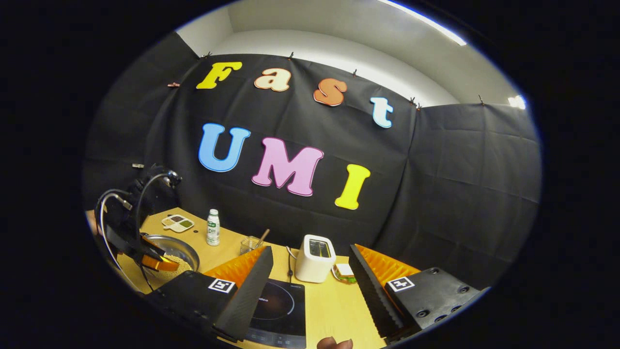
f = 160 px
Going by depth from the camera, is point column 380, row 283 the nearer one relative to point column 274, row 237? True or false?
Answer: true
how far point column 355, row 69 from point column 389, row 203
Answer: Estimated: 135.6 centimeters.
How much distance lies between point column 409, row 93 and point column 290, row 238, point to point?
Answer: It's about 175.7 centimeters.
What depth does the camera see point column 409, row 93 at?
Answer: That's 106.8 centimeters.
How far is point column 389, row 203 from me, looking through this camera?
Answer: Maybe 100.4 centimeters.
From the camera, how far is point column 290, row 238?
Answer: About 93.1 centimeters.
